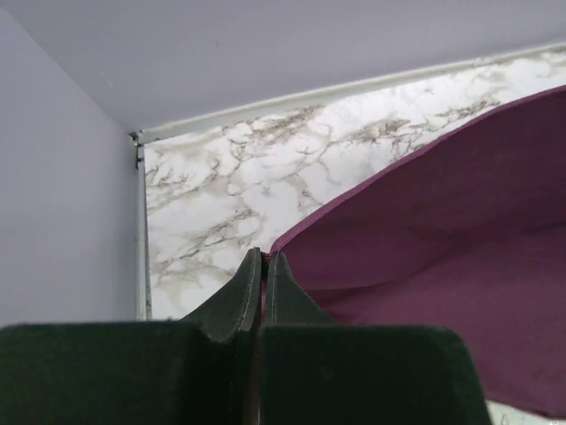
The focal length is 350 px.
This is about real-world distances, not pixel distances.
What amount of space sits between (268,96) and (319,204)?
0.694ft

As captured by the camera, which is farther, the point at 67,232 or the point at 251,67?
the point at 251,67

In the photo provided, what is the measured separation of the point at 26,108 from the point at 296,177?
1.145 ft

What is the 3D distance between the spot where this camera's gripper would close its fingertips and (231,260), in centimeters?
36.2

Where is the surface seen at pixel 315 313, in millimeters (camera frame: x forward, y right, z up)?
(82, 7, -23)

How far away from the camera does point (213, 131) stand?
58.0cm

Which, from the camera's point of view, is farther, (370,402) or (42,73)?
(42,73)

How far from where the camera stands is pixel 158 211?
54.1cm

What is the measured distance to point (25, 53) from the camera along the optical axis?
0.404 m

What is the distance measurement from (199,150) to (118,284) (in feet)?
0.789

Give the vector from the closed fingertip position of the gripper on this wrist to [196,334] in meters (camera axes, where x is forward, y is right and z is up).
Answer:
(-0.110, -0.004, 0.005)

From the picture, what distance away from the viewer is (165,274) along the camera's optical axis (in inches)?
19.87

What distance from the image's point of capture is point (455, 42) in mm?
538

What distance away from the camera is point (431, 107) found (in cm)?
54.9

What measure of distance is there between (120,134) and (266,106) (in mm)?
259

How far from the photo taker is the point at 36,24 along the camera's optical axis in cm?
40.5

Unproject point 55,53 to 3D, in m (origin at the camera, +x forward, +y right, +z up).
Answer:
(0.445, -0.299, 0.212)

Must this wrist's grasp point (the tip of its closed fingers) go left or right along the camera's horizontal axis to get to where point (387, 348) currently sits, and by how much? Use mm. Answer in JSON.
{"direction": "right", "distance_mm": 16}

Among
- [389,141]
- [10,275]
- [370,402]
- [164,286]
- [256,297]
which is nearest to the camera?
[370,402]

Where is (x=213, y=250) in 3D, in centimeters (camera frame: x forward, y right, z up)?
(50.9, -10.5, -4.9)

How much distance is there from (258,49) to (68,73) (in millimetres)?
267

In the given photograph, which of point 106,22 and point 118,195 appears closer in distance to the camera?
point 106,22

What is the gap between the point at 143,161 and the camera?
58.8cm

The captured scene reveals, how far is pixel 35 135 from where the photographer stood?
0.394 meters

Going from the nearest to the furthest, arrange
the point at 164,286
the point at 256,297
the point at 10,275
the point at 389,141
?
the point at 256,297, the point at 10,275, the point at 164,286, the point at 389,141

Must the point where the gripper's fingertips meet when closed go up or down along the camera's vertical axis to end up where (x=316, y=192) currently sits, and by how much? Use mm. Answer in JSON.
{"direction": "up", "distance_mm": 55}

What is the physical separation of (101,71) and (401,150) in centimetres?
45.3
